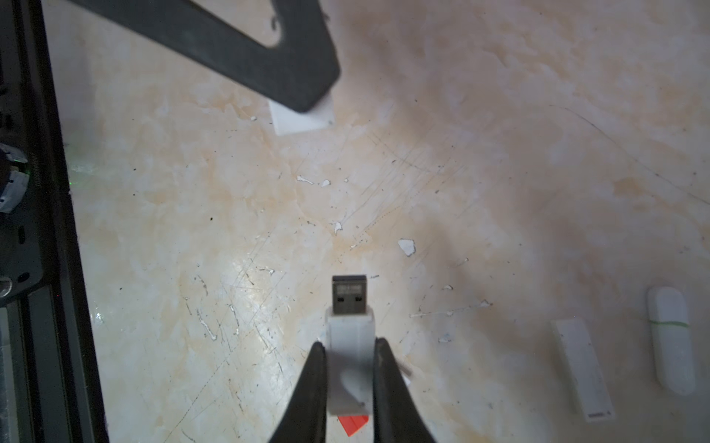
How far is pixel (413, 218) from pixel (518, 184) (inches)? 3.3
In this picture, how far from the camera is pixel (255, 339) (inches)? 7.5
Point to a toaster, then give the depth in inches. not found
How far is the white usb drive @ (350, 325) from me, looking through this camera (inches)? 3.6
